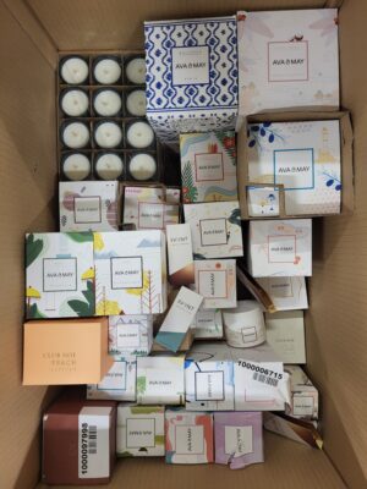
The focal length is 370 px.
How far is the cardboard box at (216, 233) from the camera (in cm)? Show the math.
Edges: (184, 221), (241, 221)
True size ≈ 8.7 cm
Size in pixels = 241 - 184 = 57 px
Depth = focal length × true size / size in pixels = 370 × 8.7 / 57 = 56.5 cm
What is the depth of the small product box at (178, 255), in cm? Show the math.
Edges: (178, 224), (182, 285)
True size ≈ 8.2 cm
Size in pixels = √((182 - 178)² + (285 - 224)²) = 61 px
Depth = focal length × true size / size in pixels = 370 × 8.2 / 61 = 49.7 cm
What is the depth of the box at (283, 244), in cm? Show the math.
Edges: (247, 248), (312, 248)
True size ≈ 9.6 cm
Size in pixels = 312 - 247 = 65 px
Depth = focal length × true size / size in pixels = 370 × 9.6 / 65 = 54.6 cm
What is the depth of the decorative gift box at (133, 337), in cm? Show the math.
Edges: (108, 334), (153, 334)
True size ≈ 6.2 cm
Size in pixels = 153 - 108 = 45 px
Depth = focal length × true size / size in pixels = 370 × 6.2 / 45 = 51.0 cm
